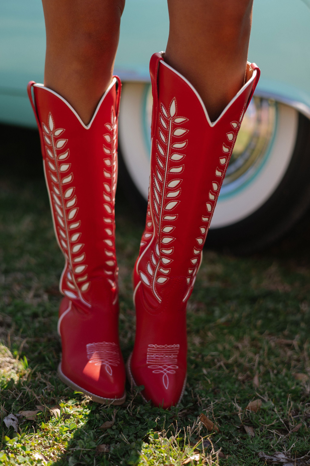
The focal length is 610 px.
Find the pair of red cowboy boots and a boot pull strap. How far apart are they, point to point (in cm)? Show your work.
Pair of red cowboy boots: pixel (162, 235), depth ≈ 81.7 cm
Boot pull strap: pixel (154, 88), depth ≈ 76.1 cm
Difference in the image plane ≈ 18.4 cm
Depth difference = 81.7 - 76.1 = 5.6 cm
Total distance = sqrt(difference in the image plane^2 + depth difference^2) = sqrt(18.4^2 + 5.6^2) = 19.2 cm
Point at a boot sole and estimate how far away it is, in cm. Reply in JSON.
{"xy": [88, 393], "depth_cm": 83.1}
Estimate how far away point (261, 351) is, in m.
0.970
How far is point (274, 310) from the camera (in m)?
1.100
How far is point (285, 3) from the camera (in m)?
1.071
